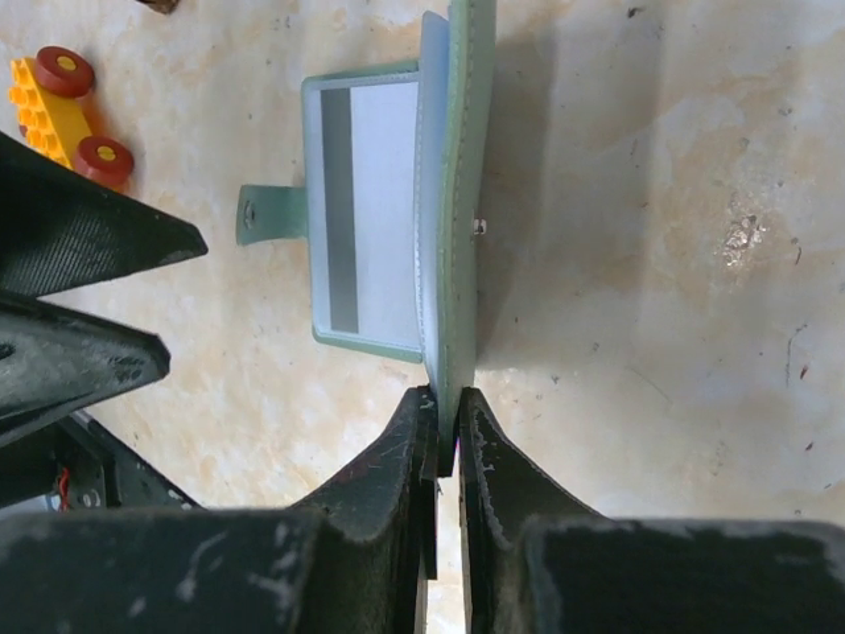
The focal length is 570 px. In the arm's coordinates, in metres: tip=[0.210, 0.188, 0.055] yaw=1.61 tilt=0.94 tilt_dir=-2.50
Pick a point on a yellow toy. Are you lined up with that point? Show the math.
Yellow toy: pixel (53, 75)
Spot straight below the gripper: (535, 369)
Error right in the image ≈ -0.296 m
Error up in the image ≈ 0.132 m
Image right, in the arm's axes = (cos(yaw), sin(yaw)) = (cos(1.61), sin(1.61)) = (-0.039, 0.999)
Image up, in the arm's axes = (-sin(yaw), cos(yaw)) = (-0.999, -0.039)
Move = error right * image right + error up * image up = -0.296 * (-0.039, 0.999) + 0.132 * (-0.999, -0.039) = (-0.120, -0.301) m
Target = tip + move = (0.210, 0.188) + (-0.120, -0.301) = (0.090, -0.113) m
Distance to move = sqrt((-0.120)^2 + (-0.301)^2) = 0.324 m
Lined up (within 0.02 m)? 0.324 >= 0.02, so no
